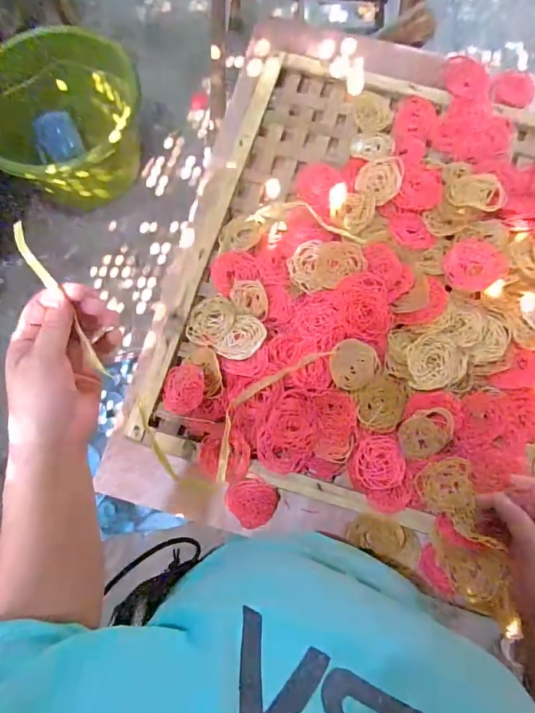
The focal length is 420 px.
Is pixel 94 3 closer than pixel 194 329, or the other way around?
pixel 194 329

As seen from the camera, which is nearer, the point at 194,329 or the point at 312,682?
the point at 312,682

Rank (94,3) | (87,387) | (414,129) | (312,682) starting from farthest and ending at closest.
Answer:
(94,3) > (414,129) > (87,387) > (312,682)

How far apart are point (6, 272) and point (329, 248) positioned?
1236 mm

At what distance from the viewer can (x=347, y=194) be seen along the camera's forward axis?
598mm

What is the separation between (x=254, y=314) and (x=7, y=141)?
122.2cm

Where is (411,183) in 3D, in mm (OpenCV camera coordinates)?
(193, -232, 582)

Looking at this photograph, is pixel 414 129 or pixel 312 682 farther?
pixel 414 129

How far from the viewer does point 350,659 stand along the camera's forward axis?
0.25 meters

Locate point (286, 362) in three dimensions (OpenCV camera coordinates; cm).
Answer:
(2.3, 0.8, 51.8)

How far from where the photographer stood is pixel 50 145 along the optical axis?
4.540 feet

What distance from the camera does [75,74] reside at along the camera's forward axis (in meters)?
1.33

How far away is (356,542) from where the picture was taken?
50.5cm

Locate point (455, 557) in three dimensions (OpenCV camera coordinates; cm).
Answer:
(21.7, 23.2, 48.2)

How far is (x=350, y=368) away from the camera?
0.51 meters

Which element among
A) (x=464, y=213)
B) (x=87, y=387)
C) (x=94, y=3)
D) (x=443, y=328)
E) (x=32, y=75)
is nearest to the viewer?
(x=87, y=387)

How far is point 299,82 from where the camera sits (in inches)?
25.73

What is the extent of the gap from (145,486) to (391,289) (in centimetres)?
39.1

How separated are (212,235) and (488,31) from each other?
177.1 cm

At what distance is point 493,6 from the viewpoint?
1689 millimetres

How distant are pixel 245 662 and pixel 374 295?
0.41 meters

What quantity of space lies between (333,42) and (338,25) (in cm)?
127.7

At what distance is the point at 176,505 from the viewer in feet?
1.69
